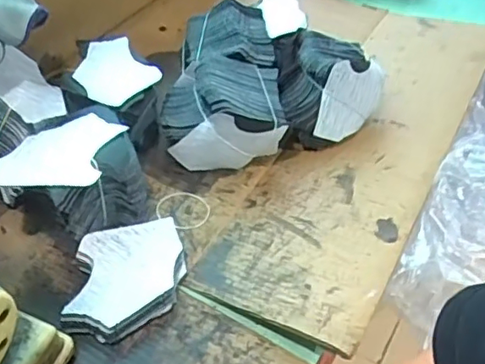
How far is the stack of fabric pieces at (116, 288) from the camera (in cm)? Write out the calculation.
Edges: (121, 227), (120, 340)
Physical size ≈ 11.9 cm
Size in the image = √((121 - 120)² + (340 - 227)²) = 113 px
Focal length ≈ 580 px
Depth = focal length × physical size / size in the image = 580 × 11.9 / 113 = 61.1 cm
